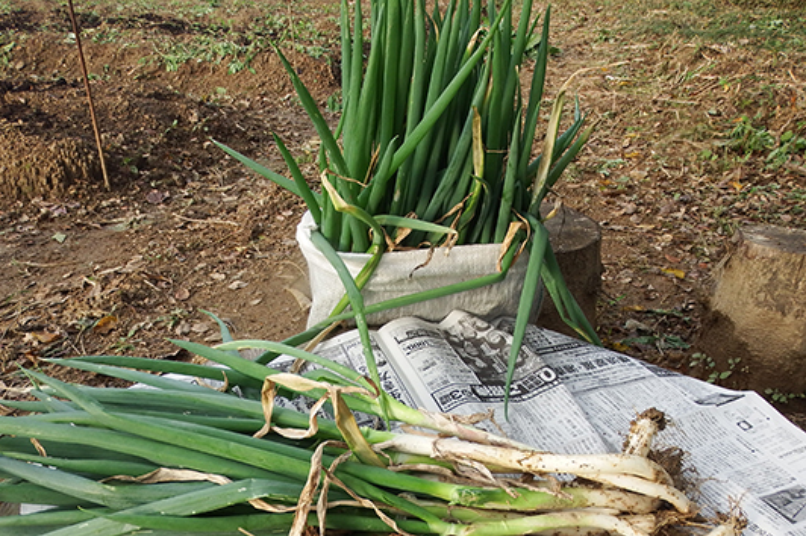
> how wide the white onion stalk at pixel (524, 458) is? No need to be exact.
0.02 meters
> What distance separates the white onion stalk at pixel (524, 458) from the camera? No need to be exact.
0.86 meters
